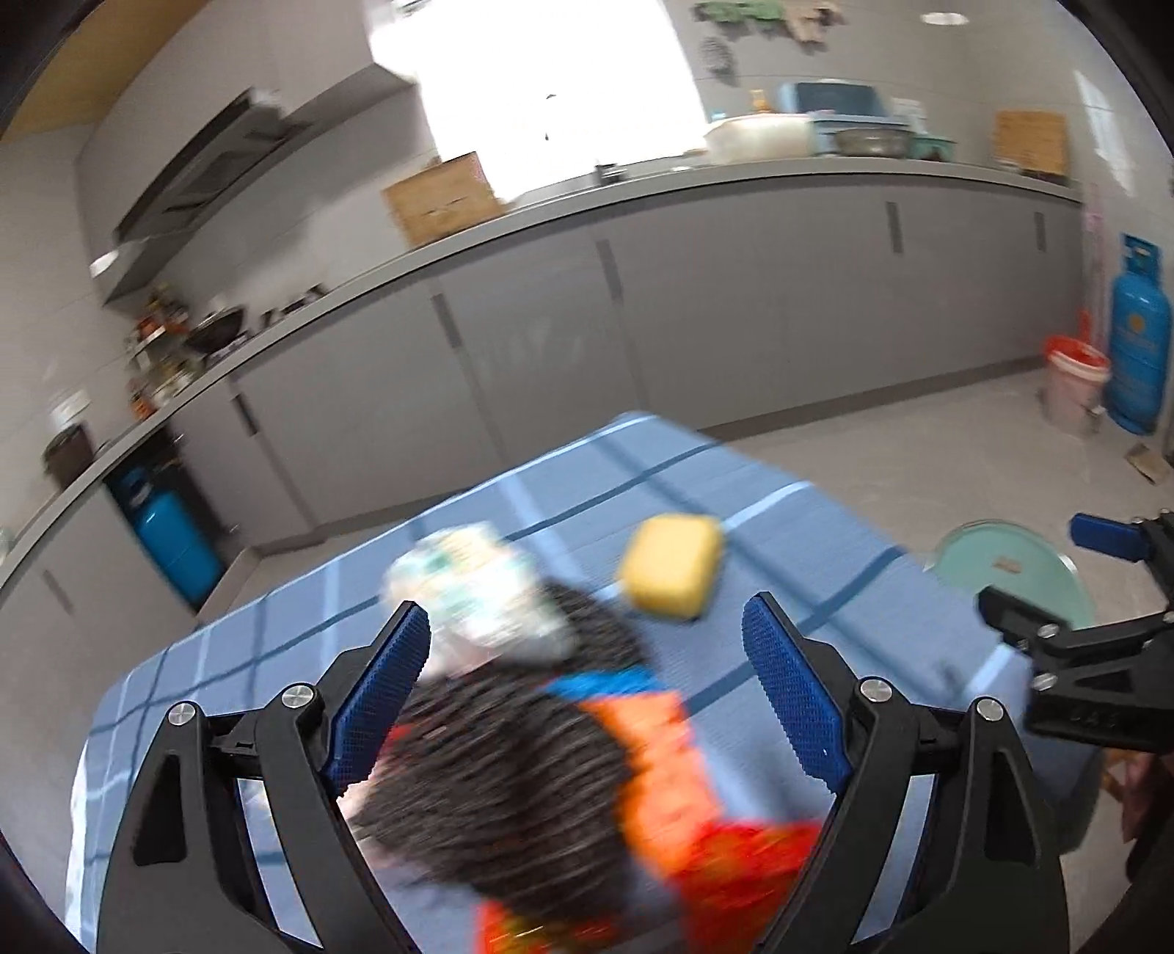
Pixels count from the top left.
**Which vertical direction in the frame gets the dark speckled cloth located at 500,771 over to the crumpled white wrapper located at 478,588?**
up

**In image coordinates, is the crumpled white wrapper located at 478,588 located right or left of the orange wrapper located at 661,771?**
left

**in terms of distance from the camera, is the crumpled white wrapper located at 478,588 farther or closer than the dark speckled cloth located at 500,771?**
farther

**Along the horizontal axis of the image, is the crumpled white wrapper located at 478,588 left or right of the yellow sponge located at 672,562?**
left

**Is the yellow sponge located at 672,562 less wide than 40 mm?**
nope

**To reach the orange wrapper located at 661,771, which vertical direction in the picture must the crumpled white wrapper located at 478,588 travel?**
down

